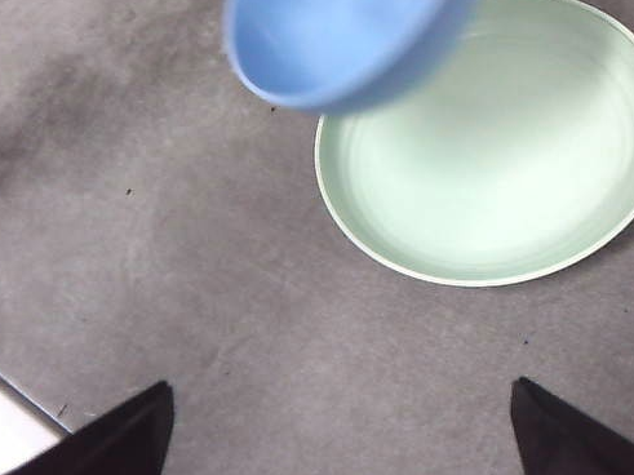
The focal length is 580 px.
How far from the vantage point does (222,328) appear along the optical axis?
1.190 ft

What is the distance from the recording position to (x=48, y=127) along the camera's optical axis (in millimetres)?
493

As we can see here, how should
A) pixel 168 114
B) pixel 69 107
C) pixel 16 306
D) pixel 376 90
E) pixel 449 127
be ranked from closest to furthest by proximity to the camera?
pixel 376 90, pixel 449 127, pixel 16 306, pixel 168 114, pixel 69 107

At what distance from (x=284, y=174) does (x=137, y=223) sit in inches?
4.42

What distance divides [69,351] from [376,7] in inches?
11.52

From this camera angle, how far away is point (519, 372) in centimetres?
29.6

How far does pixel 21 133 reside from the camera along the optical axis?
499mm

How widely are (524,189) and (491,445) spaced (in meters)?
0.14

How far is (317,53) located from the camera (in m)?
0.34

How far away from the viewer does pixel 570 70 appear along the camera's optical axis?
353 millimetres

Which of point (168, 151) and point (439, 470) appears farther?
point (168, 151)

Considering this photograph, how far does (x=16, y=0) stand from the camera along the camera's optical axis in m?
0.59

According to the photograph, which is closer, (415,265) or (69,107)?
(415,265)

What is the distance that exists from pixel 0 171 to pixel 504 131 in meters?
0.39

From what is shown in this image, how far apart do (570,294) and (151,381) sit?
251 millimetres

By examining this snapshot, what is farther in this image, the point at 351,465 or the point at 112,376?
the point at 112,376

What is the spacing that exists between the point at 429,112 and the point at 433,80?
0.084 ft

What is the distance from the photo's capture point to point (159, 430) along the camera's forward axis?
0.374 feet

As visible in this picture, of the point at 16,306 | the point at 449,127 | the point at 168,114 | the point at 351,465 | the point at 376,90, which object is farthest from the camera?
the point at 168,114

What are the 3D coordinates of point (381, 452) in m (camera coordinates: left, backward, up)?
(-0.034, -0.301, -0.113)

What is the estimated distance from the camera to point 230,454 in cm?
32.7

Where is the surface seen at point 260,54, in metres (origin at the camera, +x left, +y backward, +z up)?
(0.031, -0.327, 0.101)

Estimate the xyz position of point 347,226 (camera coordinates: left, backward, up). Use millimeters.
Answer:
(-18, -339, 6)
